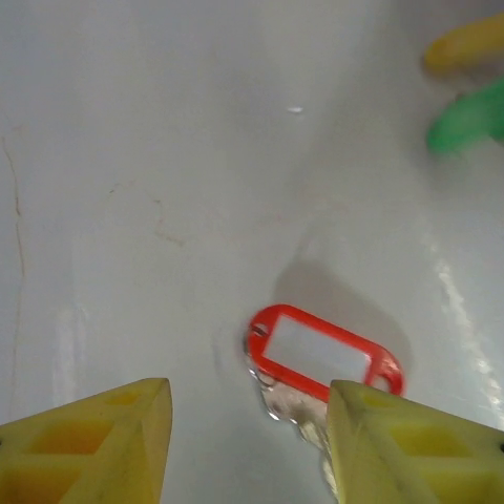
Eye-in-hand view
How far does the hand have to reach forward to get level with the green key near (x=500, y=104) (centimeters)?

About 7.7 cm along the axis.

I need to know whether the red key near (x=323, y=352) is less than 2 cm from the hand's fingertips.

No

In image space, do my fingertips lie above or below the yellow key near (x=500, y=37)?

The fingertips appear below the yellow key near (x=500, y=37) in the photo.

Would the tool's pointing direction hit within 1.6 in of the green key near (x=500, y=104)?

No

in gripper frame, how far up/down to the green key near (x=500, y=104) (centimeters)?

The gripper should go 5.5 cm up.

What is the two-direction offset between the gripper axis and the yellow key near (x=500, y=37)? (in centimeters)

Move 10.0 cm right and 7.6 cm up.

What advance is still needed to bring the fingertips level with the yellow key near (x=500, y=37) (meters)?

Close to 0.118 m.

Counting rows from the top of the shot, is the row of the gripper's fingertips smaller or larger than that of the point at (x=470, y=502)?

The row number is smaller for the gripper's fingertips.

